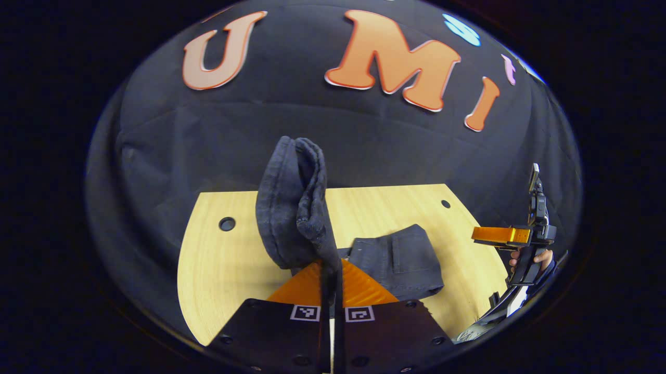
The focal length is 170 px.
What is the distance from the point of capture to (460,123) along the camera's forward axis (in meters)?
0.418

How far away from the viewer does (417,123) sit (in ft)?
1.454

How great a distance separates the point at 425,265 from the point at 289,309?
404 mm

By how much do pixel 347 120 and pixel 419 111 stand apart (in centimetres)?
23.2

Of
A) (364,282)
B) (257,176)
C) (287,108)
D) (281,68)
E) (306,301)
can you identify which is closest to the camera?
(306,301)

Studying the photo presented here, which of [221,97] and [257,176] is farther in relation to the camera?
[257,176]

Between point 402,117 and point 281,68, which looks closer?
point 281,68

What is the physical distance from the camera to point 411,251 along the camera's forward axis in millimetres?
373

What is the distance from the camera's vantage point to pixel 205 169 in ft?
1.489

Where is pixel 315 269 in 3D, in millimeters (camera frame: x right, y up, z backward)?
(-13, -71, -118)

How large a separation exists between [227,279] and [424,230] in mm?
560

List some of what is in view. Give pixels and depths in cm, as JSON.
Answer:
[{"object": "wooden table", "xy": [224, 270], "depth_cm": 32.2}]

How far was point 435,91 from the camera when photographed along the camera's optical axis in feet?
1.100

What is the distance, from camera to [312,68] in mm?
287

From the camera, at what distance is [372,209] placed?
0.593 meters

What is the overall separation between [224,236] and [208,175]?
0.257 meters

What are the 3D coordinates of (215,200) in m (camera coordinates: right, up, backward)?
(-0.424, -0.044, -0.501)

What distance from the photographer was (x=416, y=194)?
68.7 cm
